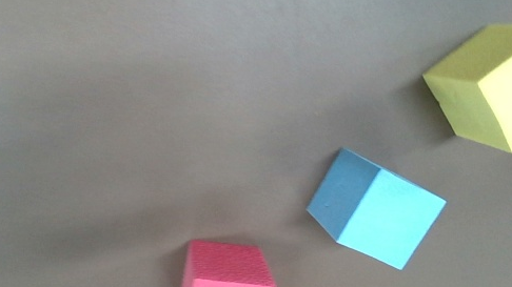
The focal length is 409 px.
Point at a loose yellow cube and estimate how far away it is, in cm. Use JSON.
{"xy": [491, 84], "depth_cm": 25.8}
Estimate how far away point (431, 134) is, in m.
0.329
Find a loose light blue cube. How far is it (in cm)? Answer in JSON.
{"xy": [375, 209], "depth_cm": 27.8}
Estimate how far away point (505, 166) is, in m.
0.344
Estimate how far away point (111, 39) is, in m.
0.286
